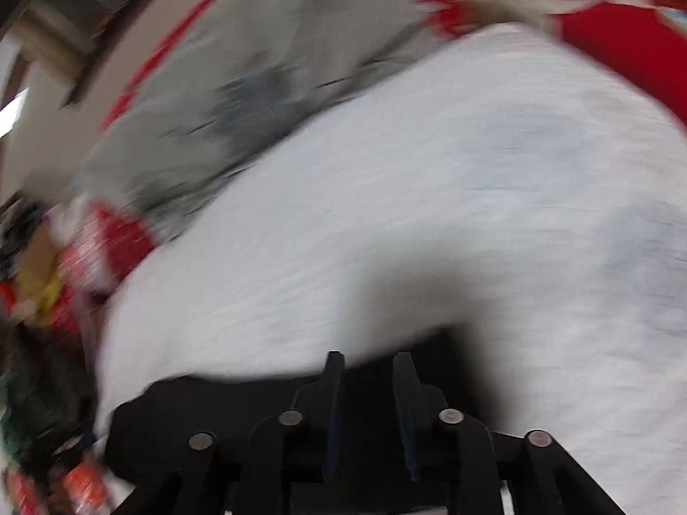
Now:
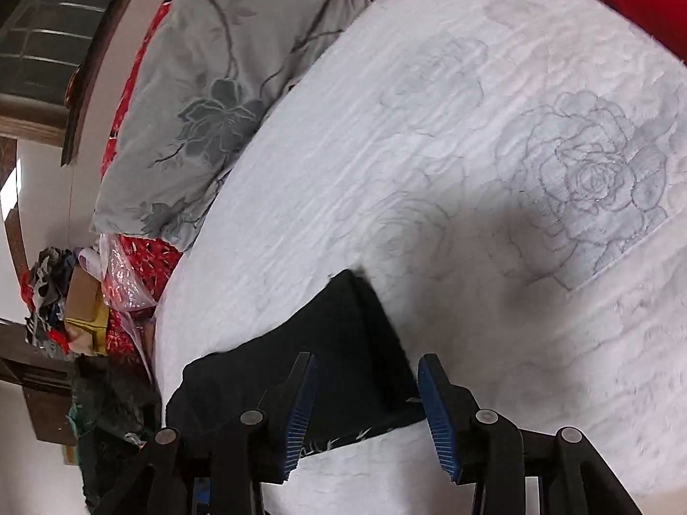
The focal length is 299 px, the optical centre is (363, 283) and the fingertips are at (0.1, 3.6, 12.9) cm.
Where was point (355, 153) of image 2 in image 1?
[432, 196]
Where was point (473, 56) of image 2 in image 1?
[571, 139]
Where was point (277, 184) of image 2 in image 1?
[316, 202]
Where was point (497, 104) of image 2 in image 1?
[595, 192]
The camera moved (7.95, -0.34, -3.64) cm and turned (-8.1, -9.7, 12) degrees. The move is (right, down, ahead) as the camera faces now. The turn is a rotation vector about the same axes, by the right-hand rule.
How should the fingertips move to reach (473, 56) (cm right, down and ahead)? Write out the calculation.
Match in image 1: (571, 139)
Lens distortion: too large to triangulate
Depth ~ 16.1 cm
Right of the camera ~ 8.1 cm
Down from the camera ~ -16.6 cm
Offset = (right, down, depth) - fingertips = (8.1, -16.6, 16.1) - (0.1, 3.6, 12.9) = (8.0, -20.2, 3.2) cm
Is that point where the fingertips would close? no
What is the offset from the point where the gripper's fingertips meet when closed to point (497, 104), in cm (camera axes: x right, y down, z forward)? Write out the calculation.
Match in image 1: (595, 192)
Lens distortion: too large to triangulate
Depth ~ 14.8 cm
Right of the camera ~ 8.3 cm
Down from the camera ~ -11.1 cm
Offset = (right, down, depth) - fingertips = (8.3, -11.1, 14.8) - (0.1, 3.6, 12.9) = (8.2, -14.7, 1.9) cm
Is that point where the fingertips would close? no
